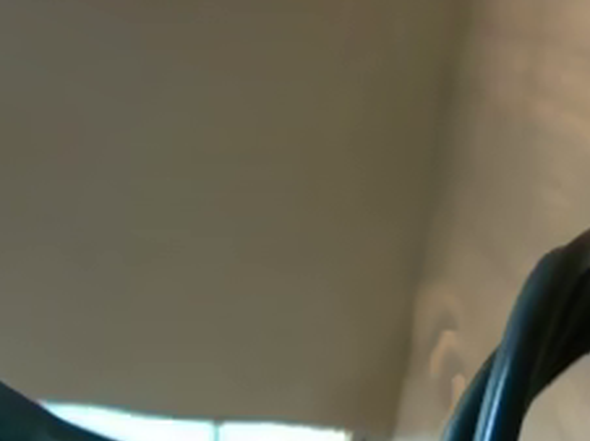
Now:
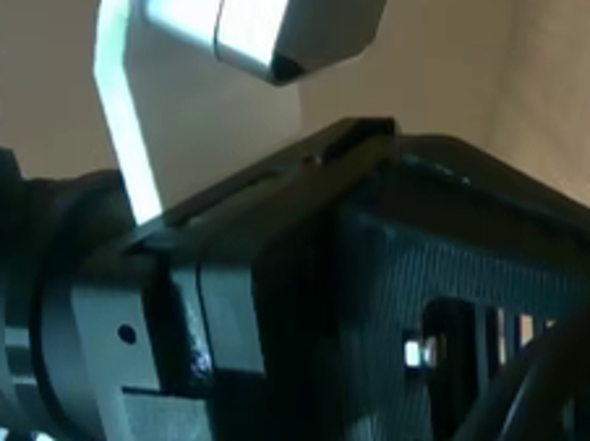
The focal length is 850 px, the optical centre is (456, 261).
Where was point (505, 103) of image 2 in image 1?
[438, 209]
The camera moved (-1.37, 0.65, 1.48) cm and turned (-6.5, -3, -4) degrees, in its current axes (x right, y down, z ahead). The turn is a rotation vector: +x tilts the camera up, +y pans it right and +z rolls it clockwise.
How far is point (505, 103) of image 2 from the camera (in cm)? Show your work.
Same point in image 1: (438, 209)
Lens distortion: small
Without the rotation = (438, 209) rotated by (6.5, 3, 4) degrees = (490, 112)
Disparity in x = 490 - 505 = -15 px
Pixels from centre = 490 - 456 = 34 px
Depth = (focal length * move right - pixels from centre * move ahead) / disparity = (850 * (-1.37) - 34 * 1.48) / (-15) = (-1164.5 - 50.32) / (-15) = -1214.82 / (-15) = 81.0 cm
